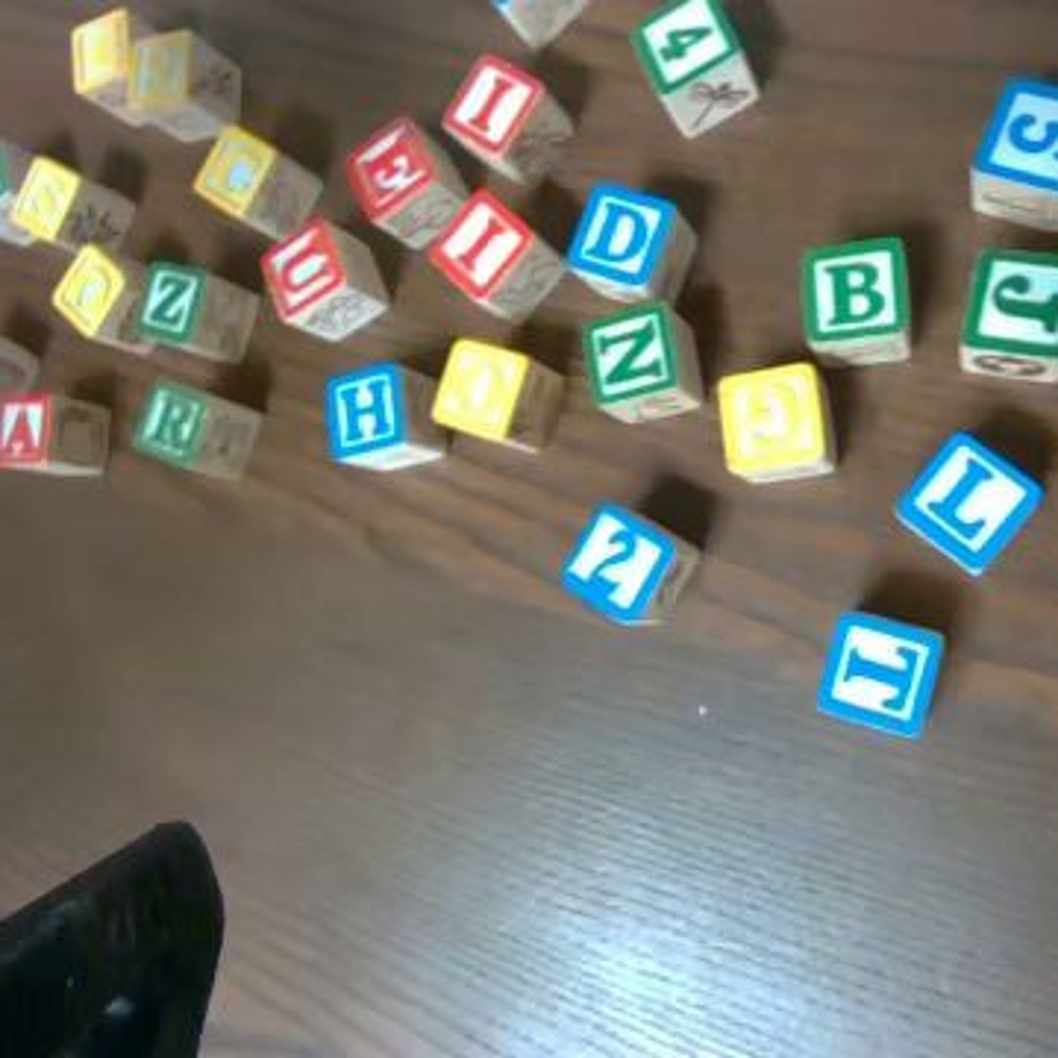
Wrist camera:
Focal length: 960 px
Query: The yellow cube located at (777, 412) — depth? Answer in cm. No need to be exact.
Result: Around 29 cm.
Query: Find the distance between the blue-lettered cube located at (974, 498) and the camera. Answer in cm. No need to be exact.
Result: Around 27 cm.
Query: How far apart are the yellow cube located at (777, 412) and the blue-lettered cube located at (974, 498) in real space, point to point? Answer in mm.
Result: Around 63 mm.
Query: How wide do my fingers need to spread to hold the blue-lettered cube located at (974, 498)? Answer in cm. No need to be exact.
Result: Around 3 cm.
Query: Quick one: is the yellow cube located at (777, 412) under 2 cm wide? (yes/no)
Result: No.
